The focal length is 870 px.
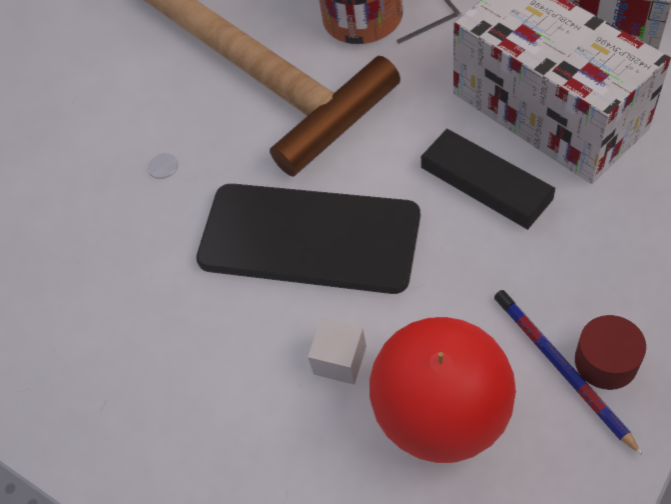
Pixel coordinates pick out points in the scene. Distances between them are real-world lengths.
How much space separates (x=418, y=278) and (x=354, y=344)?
0.076 m

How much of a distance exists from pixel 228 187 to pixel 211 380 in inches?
5.70

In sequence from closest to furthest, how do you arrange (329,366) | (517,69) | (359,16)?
(329,366) → (517,69) → (359,16)

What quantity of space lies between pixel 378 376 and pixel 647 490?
163 mm

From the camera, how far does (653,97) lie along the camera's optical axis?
1.900 ft

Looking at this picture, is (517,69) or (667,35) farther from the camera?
(667,35)

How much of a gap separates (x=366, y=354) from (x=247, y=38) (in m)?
0.275

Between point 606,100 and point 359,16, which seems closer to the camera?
point 606,100

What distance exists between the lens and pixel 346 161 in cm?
63.3

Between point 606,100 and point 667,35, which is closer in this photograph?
point 606,100

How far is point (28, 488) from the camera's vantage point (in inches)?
54.81

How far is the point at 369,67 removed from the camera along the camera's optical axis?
0.642 meters

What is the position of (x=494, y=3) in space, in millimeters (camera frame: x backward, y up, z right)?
(-596, 168, 108)

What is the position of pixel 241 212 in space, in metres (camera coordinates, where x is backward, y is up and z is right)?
(-0.611, 0.028, -0.066)

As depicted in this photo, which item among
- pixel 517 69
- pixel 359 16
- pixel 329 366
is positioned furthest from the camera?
pixel 359 16

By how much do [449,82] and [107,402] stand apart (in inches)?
13.36

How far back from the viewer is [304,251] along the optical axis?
588 mm

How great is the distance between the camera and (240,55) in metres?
0.670

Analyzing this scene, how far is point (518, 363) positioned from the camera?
53.9 cm

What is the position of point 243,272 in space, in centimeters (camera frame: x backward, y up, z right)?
(-58.7, -1.4, -6.2)

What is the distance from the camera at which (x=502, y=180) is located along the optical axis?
590mm

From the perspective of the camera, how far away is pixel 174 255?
60.8 cm

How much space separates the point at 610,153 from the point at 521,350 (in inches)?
5.86
